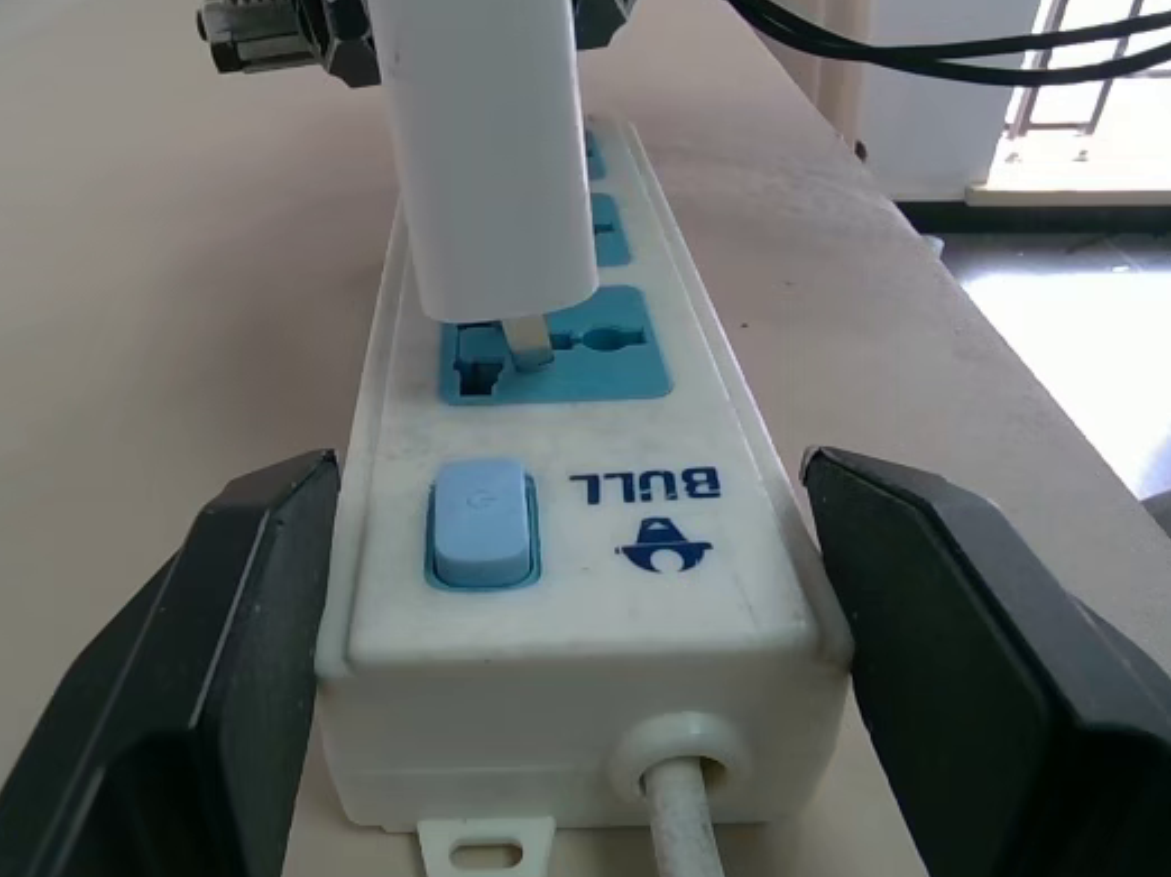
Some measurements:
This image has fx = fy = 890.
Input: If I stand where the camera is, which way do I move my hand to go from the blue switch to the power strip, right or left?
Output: right
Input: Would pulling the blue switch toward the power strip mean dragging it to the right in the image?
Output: yes
